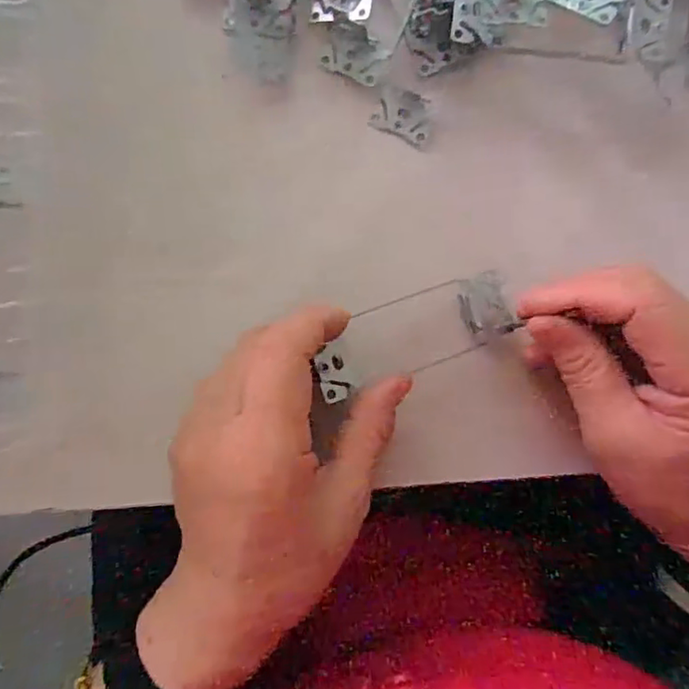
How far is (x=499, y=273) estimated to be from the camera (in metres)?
0.299

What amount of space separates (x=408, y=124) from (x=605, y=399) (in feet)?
0.543

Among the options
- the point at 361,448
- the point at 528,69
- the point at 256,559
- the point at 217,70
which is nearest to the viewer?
the point at 256,559

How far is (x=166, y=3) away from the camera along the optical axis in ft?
0.899

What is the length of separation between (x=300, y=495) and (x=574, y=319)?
0.461ft

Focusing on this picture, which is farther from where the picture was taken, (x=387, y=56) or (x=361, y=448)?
(x=387, y=56)

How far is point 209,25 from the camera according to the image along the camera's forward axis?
0.925 feet

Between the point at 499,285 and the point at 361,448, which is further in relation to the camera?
the point at 499,285

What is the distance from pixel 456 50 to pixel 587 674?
0.309 meters

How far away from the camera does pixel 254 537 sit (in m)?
0.228

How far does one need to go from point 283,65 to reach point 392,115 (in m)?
0.061

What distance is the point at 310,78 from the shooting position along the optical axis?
0.294m

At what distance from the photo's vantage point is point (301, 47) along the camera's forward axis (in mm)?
292

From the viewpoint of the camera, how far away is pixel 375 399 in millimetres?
261

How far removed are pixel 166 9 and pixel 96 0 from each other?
0.031m

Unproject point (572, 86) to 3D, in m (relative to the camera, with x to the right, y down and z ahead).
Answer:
(0.127, -0.143, 0.318)

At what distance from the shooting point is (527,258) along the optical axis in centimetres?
30.6

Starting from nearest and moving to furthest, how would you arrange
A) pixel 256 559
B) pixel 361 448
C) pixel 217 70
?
pixel 256 559 < pixel 361 448 < pixel 217 70

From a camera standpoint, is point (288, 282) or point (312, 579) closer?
point (312, 579)

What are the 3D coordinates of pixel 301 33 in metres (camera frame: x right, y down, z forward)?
(-0.022, -0.159, 0.292)

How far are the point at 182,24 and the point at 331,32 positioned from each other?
74 millimetres

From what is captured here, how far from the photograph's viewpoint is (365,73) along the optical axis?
11.52 inches

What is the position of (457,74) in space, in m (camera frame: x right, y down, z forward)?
(0.059, -0.141, 0.299)
